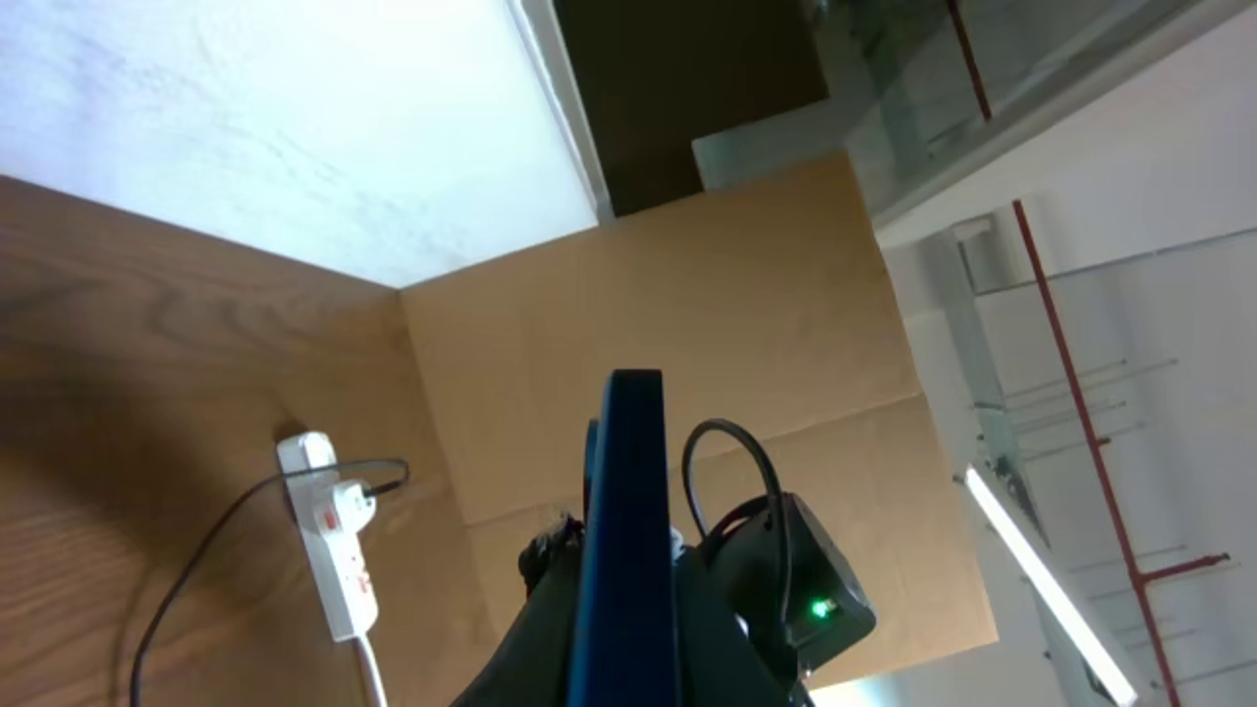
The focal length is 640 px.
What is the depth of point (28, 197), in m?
0.434
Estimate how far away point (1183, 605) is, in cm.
284.6
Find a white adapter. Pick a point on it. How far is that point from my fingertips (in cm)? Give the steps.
Where the fingertips would meet: at (626, 579), depth: about 9.5 cm
White adapter: at (334, 509), depth: about 59.8 cm
Ahead = object depth - fingertip depth = 59.8 - 9.5 = 50.3 cm
Right of the fingertips: about -28.0 cm
Down from the fingertips: about 11.3 cm
Distance = sqrt(ahead^2 + right^2 + down^2) = sqrt(50.3^2 + (-28.0)^2 + 11.3^2) = 58.7 cm
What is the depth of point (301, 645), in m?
0.573
